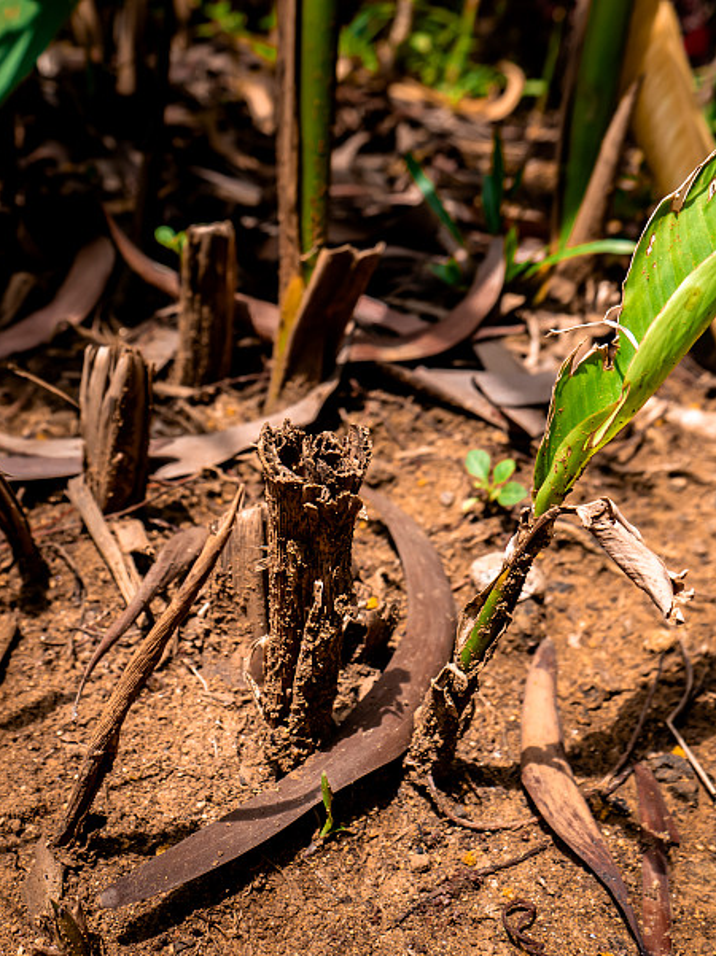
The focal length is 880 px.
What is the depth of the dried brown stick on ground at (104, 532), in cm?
45.2
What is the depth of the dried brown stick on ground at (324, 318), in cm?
51.3
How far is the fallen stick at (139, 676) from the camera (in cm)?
33.7
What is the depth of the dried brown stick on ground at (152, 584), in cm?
42.4
